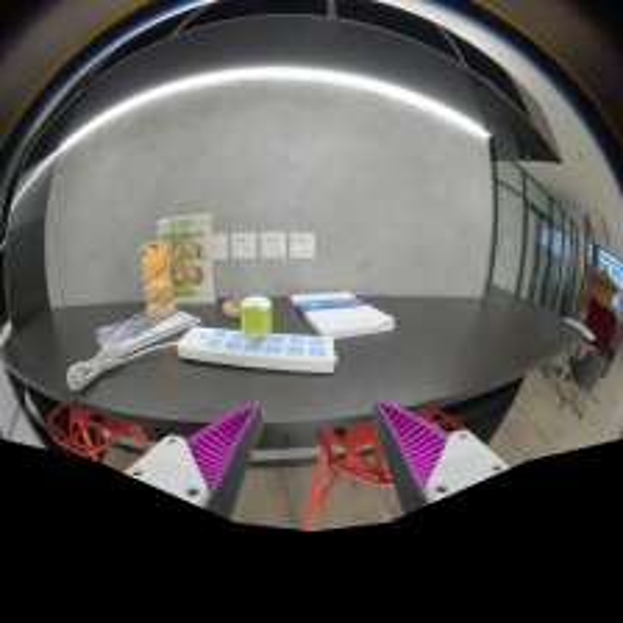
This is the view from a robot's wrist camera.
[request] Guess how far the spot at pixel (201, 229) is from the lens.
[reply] 743 mm
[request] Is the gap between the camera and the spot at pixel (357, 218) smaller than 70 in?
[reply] yes
